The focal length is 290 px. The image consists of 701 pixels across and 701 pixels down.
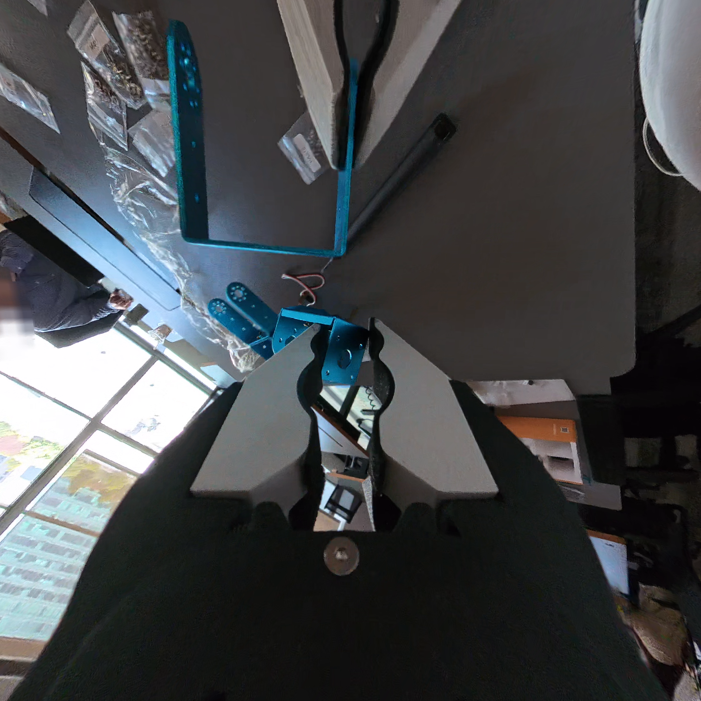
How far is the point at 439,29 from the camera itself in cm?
8.0

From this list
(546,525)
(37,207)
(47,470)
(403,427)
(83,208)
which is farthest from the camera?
(47,470)

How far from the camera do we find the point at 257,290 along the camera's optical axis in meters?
0.439

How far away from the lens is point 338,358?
0.425ft

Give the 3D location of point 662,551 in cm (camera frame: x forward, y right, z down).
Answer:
(180.1, 191.0, 123.3)

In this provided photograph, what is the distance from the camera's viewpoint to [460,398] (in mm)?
88

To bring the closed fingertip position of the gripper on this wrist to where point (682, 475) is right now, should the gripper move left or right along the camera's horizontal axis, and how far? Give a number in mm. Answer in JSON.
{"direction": "right", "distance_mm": 1270}

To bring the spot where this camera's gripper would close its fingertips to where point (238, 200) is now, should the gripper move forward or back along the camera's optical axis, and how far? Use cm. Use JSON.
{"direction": "forward", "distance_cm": 17.3}

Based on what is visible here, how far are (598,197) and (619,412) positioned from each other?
1.008 meters

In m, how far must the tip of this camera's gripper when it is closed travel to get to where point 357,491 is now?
3.177

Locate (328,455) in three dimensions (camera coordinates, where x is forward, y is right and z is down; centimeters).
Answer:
(374.0, -27.6, 133.5)

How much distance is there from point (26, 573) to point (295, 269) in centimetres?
372.8

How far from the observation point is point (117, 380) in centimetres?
297.7

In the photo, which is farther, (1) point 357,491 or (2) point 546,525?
(1) point 357,491

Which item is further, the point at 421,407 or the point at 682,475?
the point at 682,475

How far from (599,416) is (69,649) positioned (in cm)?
123.4

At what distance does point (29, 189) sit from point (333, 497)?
3198 mm

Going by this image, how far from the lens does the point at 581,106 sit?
0.588 feet

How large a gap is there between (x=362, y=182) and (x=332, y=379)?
0.692 ft

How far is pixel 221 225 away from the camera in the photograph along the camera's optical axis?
363mm

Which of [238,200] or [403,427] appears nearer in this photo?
[403,427]

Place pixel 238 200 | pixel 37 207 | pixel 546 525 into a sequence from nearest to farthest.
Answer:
pixel 546 525 < pixel 238 200 < pixel 37 207

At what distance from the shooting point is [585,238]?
23.2 centimetres

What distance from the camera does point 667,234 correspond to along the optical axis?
43.02 inches

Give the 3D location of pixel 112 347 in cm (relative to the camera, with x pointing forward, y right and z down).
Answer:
(298.8, -241.3, -3.2)

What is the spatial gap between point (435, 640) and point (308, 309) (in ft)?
0.450

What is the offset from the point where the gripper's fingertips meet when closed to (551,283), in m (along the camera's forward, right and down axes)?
(0.116, 0.184, -0.047)
